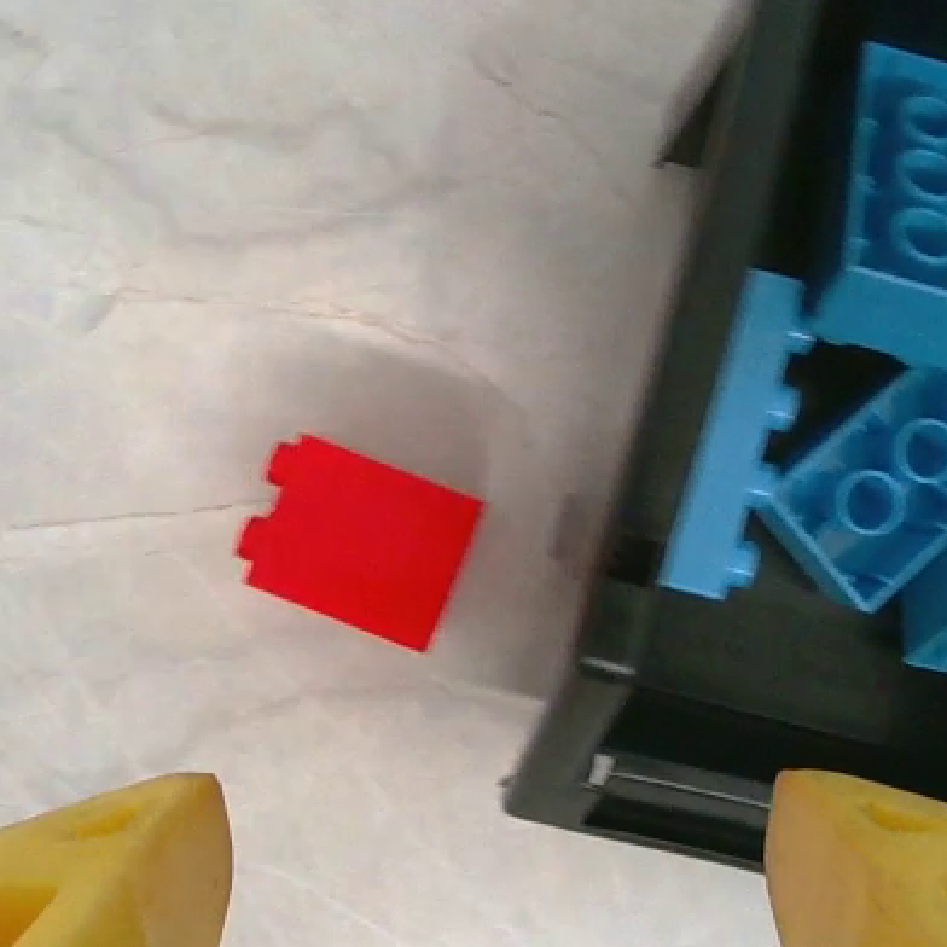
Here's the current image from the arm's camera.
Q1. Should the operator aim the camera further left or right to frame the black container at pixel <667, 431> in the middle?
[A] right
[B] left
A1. [A]

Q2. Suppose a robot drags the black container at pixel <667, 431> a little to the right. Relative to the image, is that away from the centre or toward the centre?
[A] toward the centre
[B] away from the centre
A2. [B]

